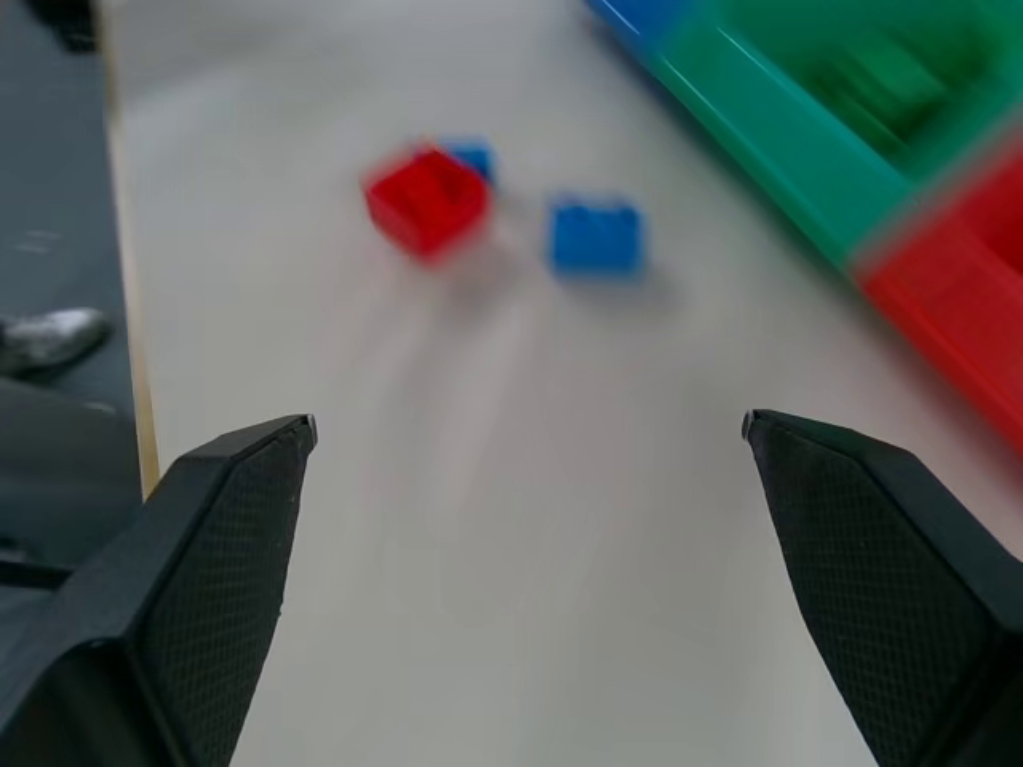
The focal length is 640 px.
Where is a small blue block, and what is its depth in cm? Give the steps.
Location: (595, 240)
Edges: (550, 238), (643, 241)
Size in pixels = √((643 - 550)² + (241 - 238)²) = 93 px
Physical size ≈ 3.2 cm
Distance from the camera = focal length · physical size / size in pixels = 640 · 3.2 / 93 = 22.0 cm
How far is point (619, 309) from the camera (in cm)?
21.9
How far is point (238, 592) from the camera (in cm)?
7.2
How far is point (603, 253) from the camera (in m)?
0.222
